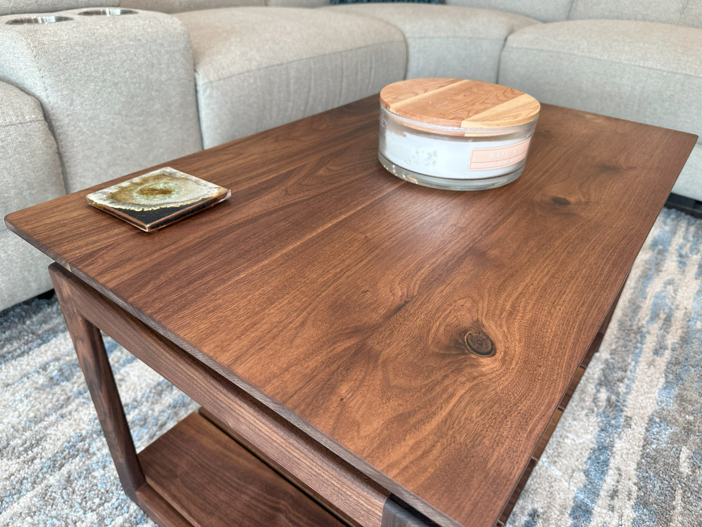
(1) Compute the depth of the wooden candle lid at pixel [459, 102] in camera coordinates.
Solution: Close to 72.3 cm.
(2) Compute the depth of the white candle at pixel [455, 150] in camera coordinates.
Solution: Close to 67.0 cm.
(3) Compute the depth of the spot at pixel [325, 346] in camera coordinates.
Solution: Close to 48.3 cm.
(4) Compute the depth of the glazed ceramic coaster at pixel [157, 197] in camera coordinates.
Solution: Close to 62.4 cm.
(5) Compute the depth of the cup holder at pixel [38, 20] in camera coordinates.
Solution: Close to 95.8 cm.
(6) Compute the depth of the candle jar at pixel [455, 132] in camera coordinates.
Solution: Close to 65.9 cm.
